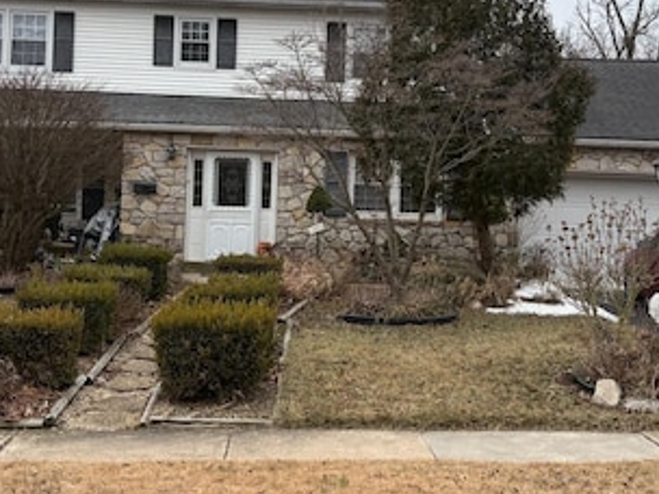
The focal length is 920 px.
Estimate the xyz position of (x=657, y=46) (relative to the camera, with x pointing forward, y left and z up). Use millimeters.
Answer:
(33384, -12047, 7375)

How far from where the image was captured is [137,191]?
16176mm

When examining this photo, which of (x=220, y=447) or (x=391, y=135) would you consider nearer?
(x=220, y=447)

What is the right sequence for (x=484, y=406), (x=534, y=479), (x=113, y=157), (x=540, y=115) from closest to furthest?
(x=534, y=479)
(x=484, y=406)
(x=540, y=115)
(x=113, y=157)

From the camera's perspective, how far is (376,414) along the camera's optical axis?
740 centimetres

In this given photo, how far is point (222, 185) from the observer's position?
16631 millimetres

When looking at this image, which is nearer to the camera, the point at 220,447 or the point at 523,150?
the point at 220,447

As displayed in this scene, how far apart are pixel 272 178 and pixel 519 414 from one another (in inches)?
389

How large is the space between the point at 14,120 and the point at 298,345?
6.37m

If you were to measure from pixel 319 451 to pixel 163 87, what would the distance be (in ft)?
41.0

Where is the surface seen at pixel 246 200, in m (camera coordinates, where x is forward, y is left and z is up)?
(16.69, 1.53, 0.86)

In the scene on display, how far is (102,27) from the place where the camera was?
58.0 feet

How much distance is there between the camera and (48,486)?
18.0 ft

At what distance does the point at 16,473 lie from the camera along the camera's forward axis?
18.9 ft

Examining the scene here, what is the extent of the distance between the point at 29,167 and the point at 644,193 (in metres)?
11.1

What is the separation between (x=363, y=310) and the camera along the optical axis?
11372 millimetres

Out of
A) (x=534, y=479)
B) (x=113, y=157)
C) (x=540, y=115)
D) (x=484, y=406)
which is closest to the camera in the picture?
(x=534, y=479)

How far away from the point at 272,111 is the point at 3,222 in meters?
4.77

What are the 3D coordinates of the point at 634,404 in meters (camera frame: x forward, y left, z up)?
(7.75, -2.52, -1.29)

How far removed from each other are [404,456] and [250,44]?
506 inches

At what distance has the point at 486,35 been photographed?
12.8 metres

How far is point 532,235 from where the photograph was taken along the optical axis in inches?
675
